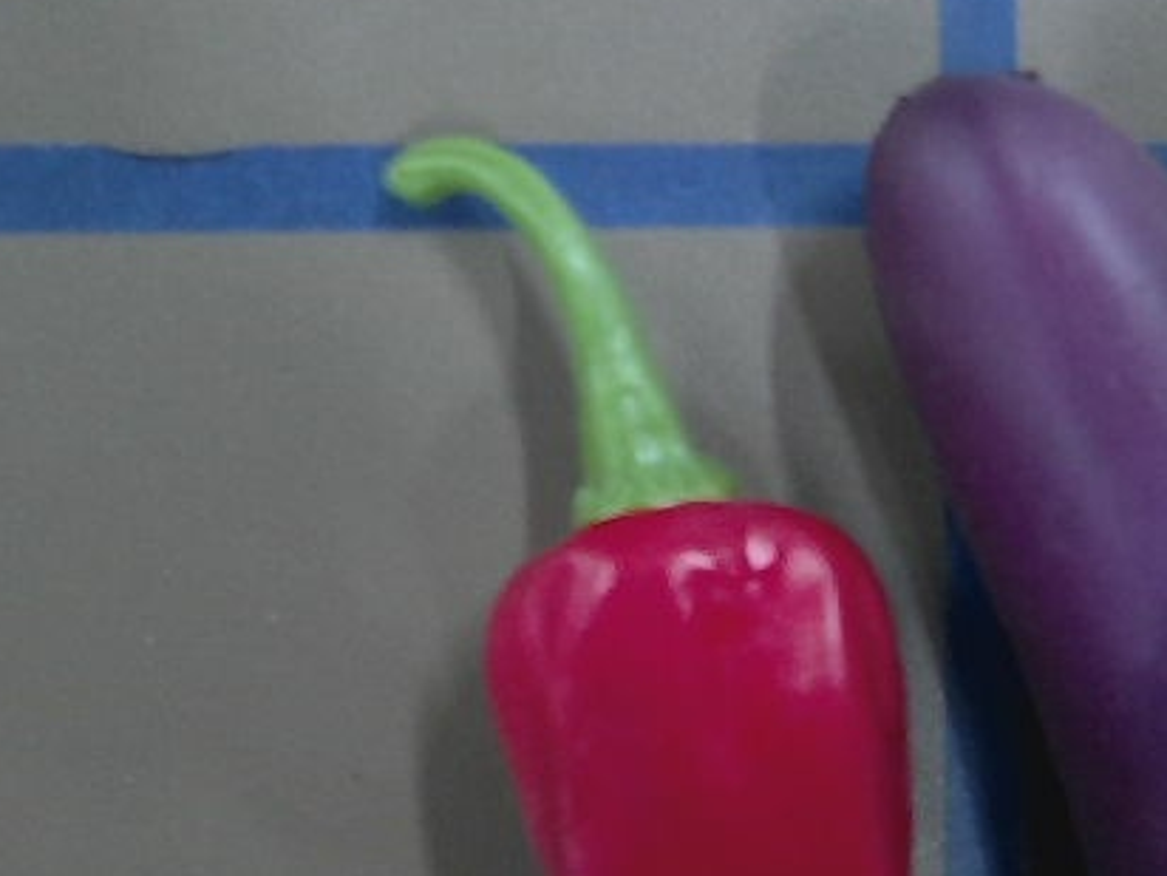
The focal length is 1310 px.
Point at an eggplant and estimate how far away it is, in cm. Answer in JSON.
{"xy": [1162, 585], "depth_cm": 13.3}
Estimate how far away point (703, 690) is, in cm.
12.9
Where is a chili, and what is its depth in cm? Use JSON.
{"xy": [709, 783], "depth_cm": 12.9}
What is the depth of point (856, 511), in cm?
16.4
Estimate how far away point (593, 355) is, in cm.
14.8
